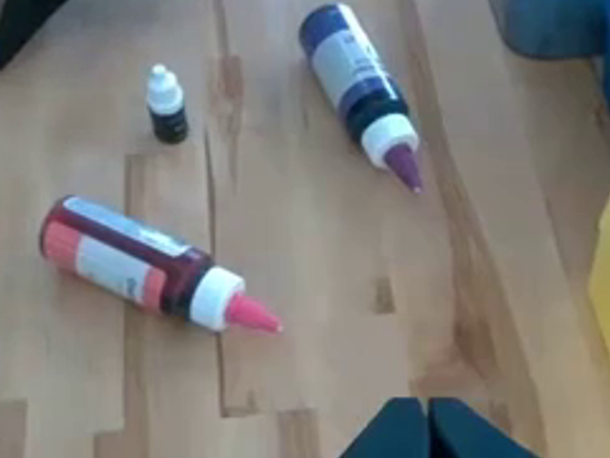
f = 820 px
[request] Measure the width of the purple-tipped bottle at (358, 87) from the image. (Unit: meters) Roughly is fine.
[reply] Looks like 0.03 m.
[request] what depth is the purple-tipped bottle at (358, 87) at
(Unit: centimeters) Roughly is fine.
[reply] The purple-tipped bottle at (358, 87) sits about 43 cm away.
